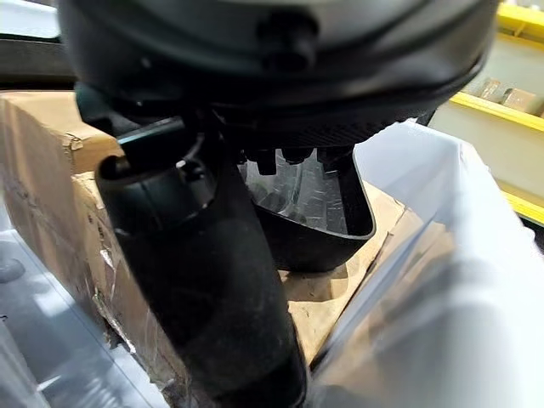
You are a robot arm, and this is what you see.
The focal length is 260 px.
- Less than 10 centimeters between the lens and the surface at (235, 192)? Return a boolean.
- True
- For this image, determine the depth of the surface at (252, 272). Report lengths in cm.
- Somewhere near 6.7 centimeters.
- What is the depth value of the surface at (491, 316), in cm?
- Maybe 11.1 centimeters.
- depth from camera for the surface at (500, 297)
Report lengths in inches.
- About 4.6 inches.
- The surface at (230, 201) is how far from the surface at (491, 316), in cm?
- About 12.6 centimeters, straight-line.
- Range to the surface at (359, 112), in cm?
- Close to 6.3 centimeters.
